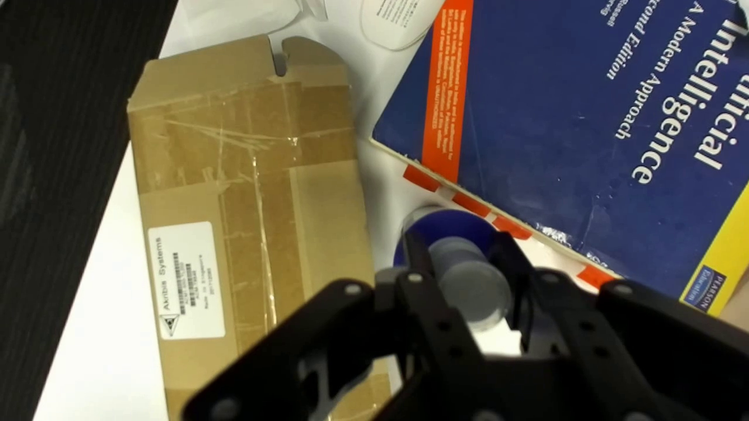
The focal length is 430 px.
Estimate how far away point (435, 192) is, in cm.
29.9
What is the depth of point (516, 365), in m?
0.09
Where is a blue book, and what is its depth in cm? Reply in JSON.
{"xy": [568, 107], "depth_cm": 27.0}
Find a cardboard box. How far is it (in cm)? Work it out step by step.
Pixel: (243, 130)
Opposite edges: (145, 237), (364, 208)
Apparent span = sqrt((364 - 145)**2 + (237 - 208)**2) = 221 px
True span ~ 15.0 cm
Distance from the camera = focal length * true span / apparent span = 430 * 15.0 / 221 = 29.2 cm
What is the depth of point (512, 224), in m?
0.28
